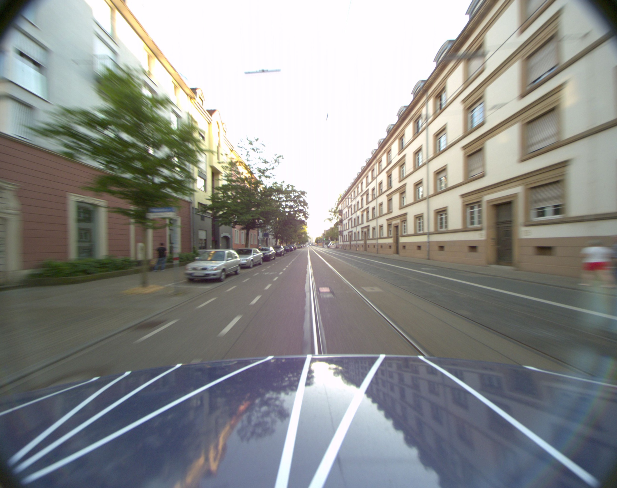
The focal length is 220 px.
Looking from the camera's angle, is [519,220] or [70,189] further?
[519,220]

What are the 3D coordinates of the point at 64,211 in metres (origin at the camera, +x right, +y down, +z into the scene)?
(-10.61, -1.49, 9.37)

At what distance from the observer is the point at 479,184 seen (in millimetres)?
13461

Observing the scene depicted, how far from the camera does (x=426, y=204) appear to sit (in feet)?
64.0

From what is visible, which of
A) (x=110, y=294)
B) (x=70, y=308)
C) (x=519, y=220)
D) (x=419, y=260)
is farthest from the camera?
(x=419, y=260)

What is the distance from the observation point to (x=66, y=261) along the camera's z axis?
30.6ft

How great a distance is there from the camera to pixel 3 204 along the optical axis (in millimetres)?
7577

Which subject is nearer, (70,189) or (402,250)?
(70,189)

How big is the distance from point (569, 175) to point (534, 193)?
1.64 meters

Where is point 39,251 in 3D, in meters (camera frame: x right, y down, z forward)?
(-10.58, 0.21, 8.48)

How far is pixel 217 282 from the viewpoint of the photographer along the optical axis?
10232 millimetres

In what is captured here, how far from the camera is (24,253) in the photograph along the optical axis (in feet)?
26.4

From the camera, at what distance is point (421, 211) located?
2035 cm

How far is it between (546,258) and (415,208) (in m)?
12.5

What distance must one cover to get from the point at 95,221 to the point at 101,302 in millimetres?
6828

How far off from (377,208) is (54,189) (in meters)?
32.3

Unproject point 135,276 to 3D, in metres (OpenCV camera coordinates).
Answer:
(-9.21, 1.57, 11.44)

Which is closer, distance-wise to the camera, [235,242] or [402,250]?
[402,250]

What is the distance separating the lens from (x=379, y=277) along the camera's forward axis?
10.6m

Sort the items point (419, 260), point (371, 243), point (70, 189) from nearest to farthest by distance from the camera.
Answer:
1. point (70, 189)
2. point (419, 260)
3. point (371, 243)

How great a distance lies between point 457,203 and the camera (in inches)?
607

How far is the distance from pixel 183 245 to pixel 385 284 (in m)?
16.6

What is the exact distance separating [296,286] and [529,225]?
37.5ft
